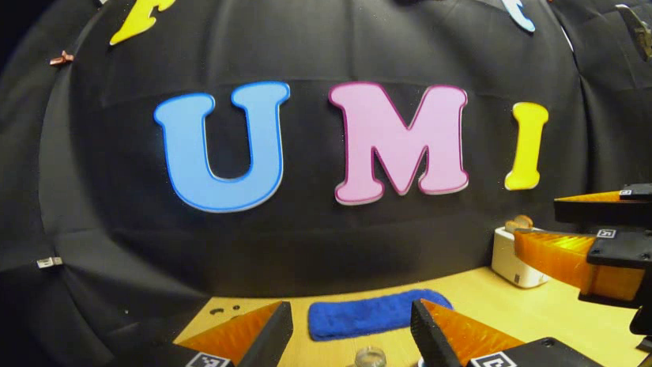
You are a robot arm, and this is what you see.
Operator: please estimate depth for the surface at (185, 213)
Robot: 58 centimeters
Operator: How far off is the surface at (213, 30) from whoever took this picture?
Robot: 51 centimeters
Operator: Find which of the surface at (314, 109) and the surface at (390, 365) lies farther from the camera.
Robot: the surface at (314, 109)
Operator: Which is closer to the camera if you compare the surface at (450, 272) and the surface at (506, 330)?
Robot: the surface at (506, 330)
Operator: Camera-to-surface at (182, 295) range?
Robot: 63 centimeters
